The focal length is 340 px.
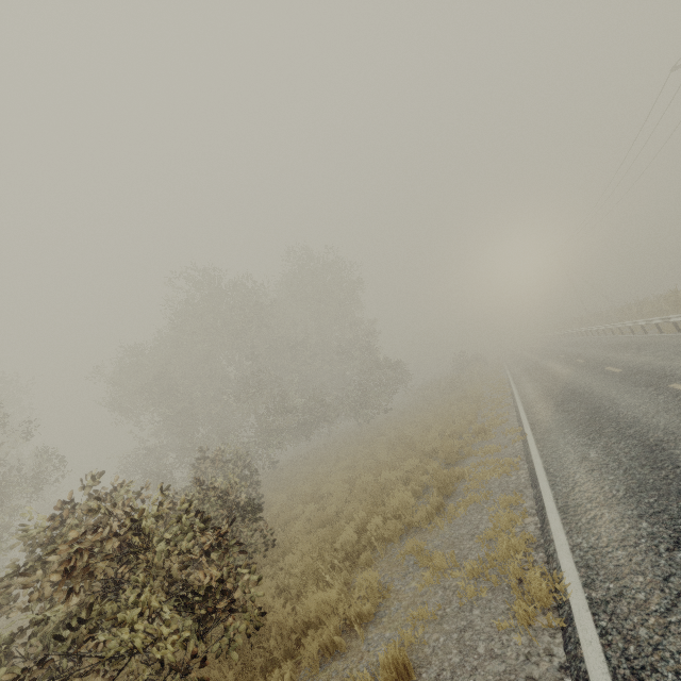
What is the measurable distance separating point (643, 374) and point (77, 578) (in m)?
14.6

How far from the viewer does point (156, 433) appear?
1135 inches

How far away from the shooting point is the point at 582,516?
5.11m

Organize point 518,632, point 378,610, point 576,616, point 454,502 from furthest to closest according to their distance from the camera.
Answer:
point 454,502 > point 378,610 > point 518,632 > point 576,616

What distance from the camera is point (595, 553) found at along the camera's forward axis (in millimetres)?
4258

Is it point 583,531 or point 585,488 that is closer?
point 583,531

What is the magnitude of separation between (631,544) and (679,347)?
494 inches

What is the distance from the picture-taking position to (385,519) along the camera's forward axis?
8.82 metres

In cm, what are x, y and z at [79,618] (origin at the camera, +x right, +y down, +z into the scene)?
(-310, 331, 405)

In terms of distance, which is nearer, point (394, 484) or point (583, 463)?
point (583, 463)

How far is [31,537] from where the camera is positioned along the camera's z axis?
5473 mm

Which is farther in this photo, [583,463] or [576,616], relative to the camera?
[583,463]

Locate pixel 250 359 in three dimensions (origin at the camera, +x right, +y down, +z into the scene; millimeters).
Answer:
(-6622, 1371, 25078)

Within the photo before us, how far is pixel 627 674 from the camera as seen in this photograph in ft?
9.21

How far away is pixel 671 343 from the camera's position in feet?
45.5

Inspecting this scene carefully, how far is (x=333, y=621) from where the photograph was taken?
5.11 metres

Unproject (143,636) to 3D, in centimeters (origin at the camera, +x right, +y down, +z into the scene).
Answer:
(-218, 328, 377)

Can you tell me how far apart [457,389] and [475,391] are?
7653 millimetres

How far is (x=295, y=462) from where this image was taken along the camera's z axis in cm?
2569

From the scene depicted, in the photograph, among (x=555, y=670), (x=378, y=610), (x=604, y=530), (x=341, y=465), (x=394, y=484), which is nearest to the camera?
(x=555, y=670)

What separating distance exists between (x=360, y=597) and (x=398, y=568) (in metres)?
0.84

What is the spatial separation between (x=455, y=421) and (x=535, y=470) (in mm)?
8636

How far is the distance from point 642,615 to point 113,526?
611cm
